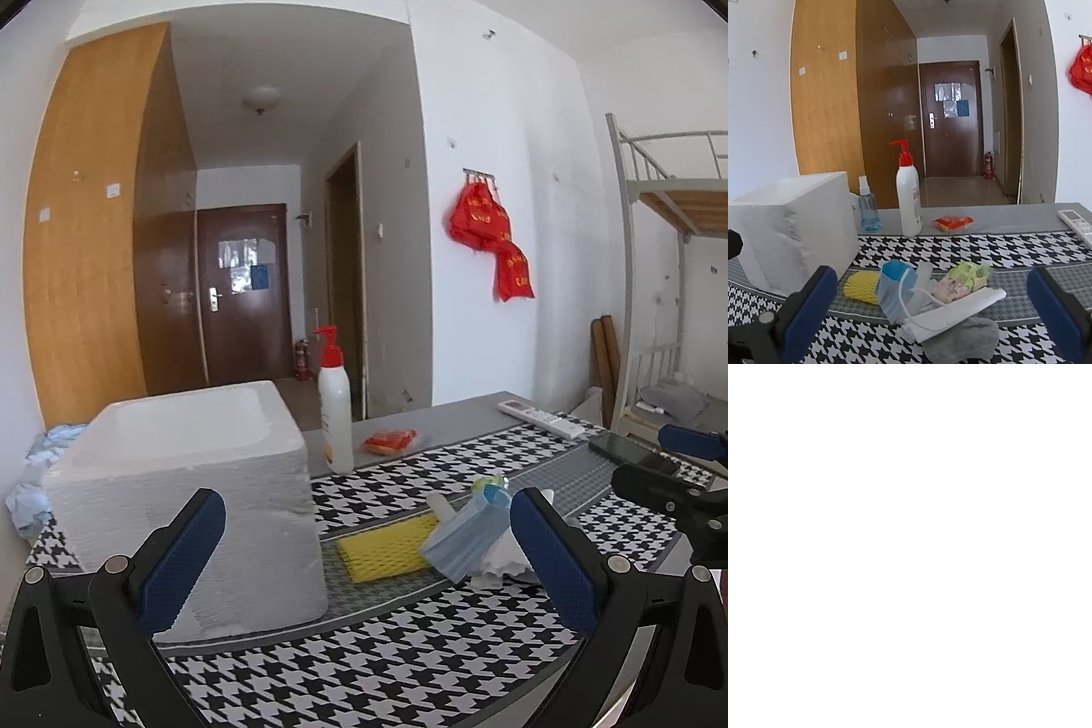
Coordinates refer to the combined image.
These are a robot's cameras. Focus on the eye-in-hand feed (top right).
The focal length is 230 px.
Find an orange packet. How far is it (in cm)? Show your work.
Location: (953, 223)
Endpoints: (933, 224), (972, 222)
Size in pixels = √((972 - 933)² + (224 - 222)²) = 39 px
Real size ≈ 8.5 cm
Depth = focal length · real size / size in pixels = 230 · 8.5 / 39 = 50.1 cm
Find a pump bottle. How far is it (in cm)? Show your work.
Location: (908, 196)
Endpoints: (896, 189), (919, 186)
Size in pixels = √((919 - 896)² + (189 - 186)²) = 23 px
Real size ≈ 4.7 cm
Depth = focal length · real size / size in pixels = 230 · 4.7 / 23 = 47.0 cm
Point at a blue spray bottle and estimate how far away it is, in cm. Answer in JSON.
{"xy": [867, 209], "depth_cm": 50.2}
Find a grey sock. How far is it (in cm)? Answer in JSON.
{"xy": [963, 340], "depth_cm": 20.3}
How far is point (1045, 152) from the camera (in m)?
1.44
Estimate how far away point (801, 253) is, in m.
0.26
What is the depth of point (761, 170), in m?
1.17
